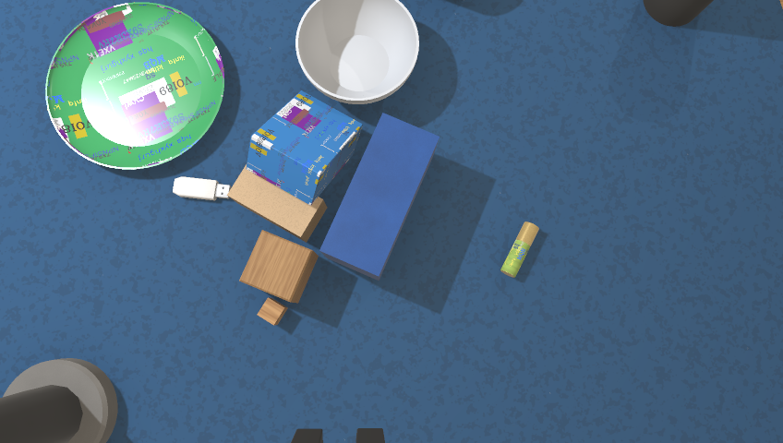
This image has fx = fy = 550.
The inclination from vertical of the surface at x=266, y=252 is 90°.
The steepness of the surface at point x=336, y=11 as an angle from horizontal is 61°.
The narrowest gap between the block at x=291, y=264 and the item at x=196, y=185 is 5 centimeters.
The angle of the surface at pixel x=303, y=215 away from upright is 90°.
